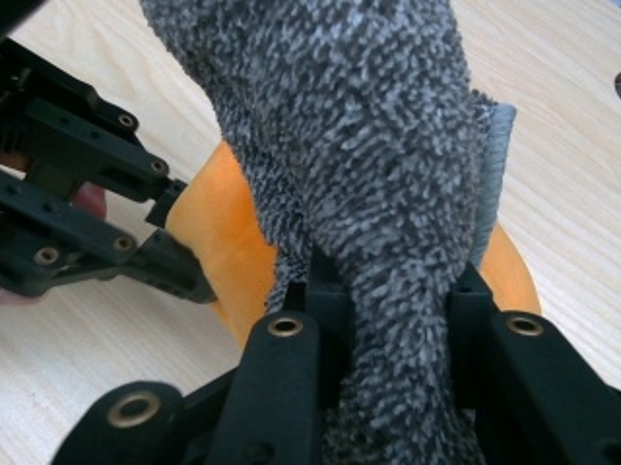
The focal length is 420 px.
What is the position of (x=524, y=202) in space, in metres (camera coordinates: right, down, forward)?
(0.137, -0.019, 0.259)

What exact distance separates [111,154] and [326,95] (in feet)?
0.36

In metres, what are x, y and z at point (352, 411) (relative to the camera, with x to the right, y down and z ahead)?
(0.008, 0.033, 0.076)

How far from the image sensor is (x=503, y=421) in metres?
0.06

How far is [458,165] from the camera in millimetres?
74

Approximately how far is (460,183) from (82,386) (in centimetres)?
19.8

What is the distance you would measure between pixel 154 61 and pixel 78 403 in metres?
0.21

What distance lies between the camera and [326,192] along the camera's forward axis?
77mm

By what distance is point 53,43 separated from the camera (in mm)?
285

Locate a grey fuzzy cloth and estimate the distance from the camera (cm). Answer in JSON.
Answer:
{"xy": [359, 126], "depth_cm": 7.2}

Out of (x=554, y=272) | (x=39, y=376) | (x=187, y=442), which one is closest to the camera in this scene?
(x=187, y=442)

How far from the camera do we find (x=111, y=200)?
0.24 metres

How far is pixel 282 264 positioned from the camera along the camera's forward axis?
9.7 cm

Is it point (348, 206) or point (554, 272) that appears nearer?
point (348, 206)

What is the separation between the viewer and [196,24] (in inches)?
3.07

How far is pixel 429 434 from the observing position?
71 mm

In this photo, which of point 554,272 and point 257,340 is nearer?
point 257,340

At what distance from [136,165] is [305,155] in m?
0.10
